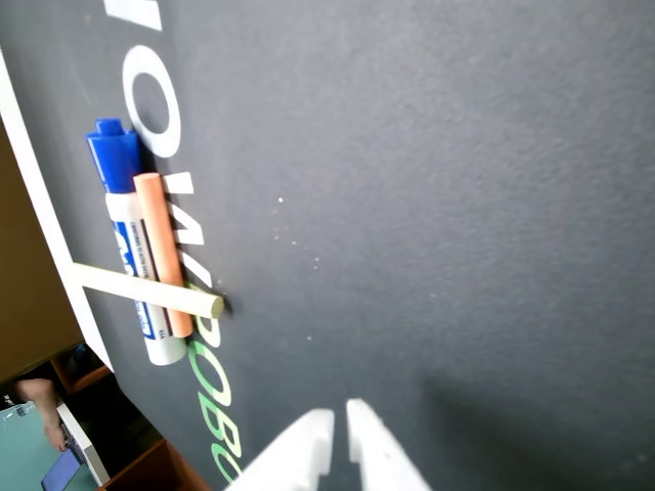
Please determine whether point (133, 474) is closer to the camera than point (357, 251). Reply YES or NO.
NO.
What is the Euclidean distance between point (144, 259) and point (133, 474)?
175.5 centimeters.
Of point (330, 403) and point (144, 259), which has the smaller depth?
Point (330, 403).
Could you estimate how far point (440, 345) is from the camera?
8.5 centimeters.
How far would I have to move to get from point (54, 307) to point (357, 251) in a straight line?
51.1 centimeters.
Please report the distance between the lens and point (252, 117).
9.9 centimeters.
